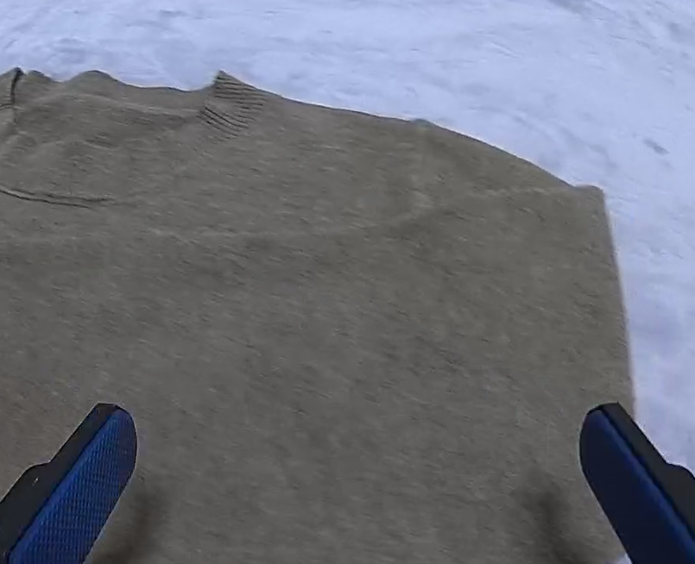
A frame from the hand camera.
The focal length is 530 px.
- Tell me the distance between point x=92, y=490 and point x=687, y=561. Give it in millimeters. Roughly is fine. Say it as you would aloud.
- one hundred six millimetres
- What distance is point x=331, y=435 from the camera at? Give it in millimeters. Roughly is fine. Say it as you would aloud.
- one hundred fifty-eight millimetres
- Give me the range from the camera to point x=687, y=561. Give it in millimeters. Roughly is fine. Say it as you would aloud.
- sixty-one millimetres
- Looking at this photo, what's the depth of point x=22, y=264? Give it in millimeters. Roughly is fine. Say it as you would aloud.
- one hundred eighty-five millimetres
